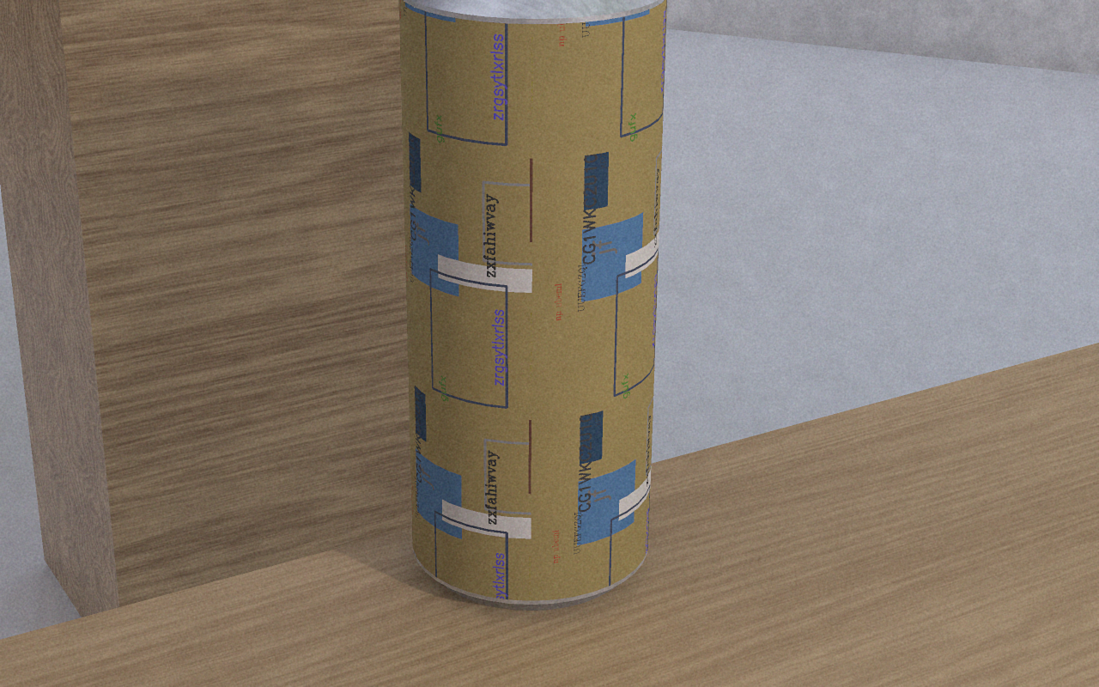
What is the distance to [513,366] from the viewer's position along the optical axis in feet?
1.21

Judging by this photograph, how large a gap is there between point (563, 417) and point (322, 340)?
4.021 feet

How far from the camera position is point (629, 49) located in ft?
1.15

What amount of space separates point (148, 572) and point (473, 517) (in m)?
1.25

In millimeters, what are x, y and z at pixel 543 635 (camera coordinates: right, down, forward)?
(-1, 61, 388)

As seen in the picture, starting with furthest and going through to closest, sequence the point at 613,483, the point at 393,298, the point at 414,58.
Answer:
the point at 393,298, the point at 613,483, the point at 414,58

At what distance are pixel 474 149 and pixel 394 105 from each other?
3.942ft

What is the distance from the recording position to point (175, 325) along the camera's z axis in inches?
59.35

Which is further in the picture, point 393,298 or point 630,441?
point 393,298

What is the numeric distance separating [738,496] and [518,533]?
0.260 ft

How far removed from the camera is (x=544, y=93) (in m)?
0.35

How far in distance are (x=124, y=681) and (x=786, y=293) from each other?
2.14m

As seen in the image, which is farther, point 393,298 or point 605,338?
point 393,298

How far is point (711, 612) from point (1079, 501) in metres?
0.11

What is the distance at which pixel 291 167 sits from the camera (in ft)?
4.95

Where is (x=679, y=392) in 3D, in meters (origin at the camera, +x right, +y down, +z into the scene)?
(0.154, 0.058, 2.183)

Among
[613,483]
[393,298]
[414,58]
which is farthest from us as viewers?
[393,298]

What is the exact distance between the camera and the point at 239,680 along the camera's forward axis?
0.37m

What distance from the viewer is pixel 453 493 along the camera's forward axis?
38.6cm

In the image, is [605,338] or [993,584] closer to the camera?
[605,338]

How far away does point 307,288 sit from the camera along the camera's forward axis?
155.8 cm

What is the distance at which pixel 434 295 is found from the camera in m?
0.37

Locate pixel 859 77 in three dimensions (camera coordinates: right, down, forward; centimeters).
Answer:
(58.1, -49.7, 345.1)
